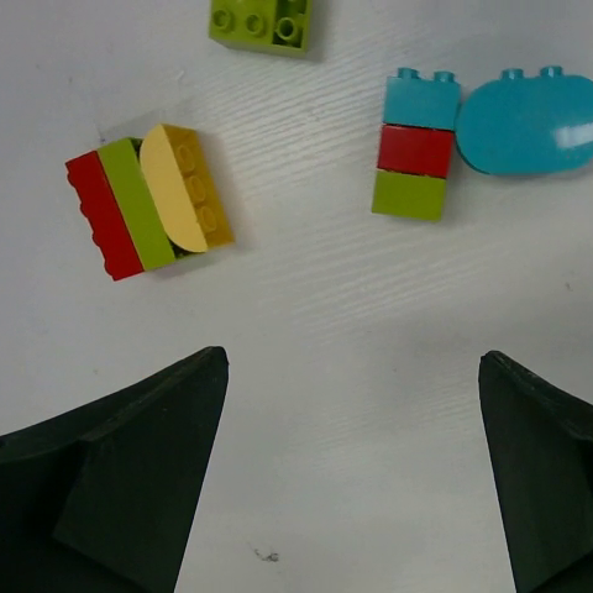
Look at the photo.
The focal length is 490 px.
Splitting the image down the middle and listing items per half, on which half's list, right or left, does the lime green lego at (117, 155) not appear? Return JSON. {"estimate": "right"}
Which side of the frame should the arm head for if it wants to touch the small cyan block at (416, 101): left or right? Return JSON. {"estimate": "right"}
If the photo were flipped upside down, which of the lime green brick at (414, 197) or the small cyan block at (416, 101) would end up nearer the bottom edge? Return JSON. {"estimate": "the small cyan block"}
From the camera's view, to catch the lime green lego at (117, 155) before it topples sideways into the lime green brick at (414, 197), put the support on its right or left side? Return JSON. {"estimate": "right"}
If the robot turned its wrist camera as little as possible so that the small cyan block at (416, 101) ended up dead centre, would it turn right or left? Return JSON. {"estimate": "right"}
